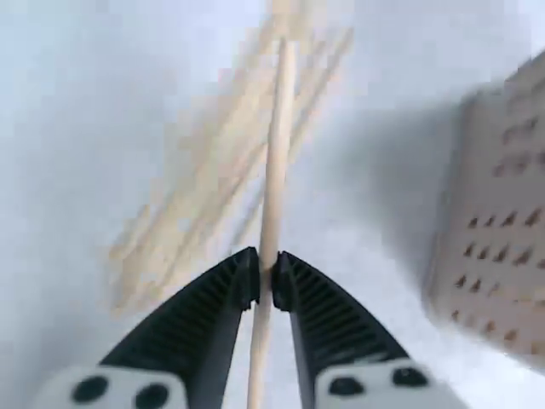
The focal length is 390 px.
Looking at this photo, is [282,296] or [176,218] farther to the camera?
[176,218]

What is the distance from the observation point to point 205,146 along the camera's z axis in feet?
0.828

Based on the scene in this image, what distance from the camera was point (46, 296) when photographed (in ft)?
0.800

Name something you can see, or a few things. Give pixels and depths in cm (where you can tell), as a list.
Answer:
- single chopstick (278, 153): 13.0 cm
- basket wall (495, 246)

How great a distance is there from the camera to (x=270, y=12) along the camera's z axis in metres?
0.258

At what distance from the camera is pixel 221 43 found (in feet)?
0.845

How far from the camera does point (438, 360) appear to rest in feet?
0.782

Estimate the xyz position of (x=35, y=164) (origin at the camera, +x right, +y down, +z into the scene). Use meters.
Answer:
(-0.151, -0.023, 0.252)

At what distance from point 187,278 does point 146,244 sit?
0.034m

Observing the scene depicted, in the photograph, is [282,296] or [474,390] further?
[474,390]

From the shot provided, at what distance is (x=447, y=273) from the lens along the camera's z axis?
0.734 feet

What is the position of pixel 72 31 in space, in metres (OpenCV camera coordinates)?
(-0.131, -0.112, 0.260)

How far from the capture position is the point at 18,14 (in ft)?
0.856

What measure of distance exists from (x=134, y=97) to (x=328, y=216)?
0.149 meters

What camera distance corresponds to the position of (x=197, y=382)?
8.0 centimetres

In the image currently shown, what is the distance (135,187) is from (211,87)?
0.082 meters

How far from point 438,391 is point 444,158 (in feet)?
0.665
